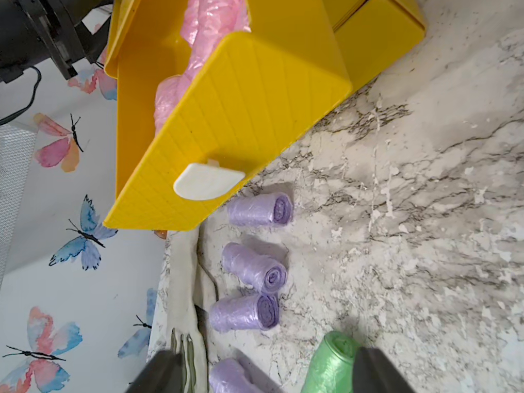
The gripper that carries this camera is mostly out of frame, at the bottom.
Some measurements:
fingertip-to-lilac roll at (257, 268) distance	30 cm.
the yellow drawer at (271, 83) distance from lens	15 cm.
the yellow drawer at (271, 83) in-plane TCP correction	Right: 0 cm; up: 5 cm.
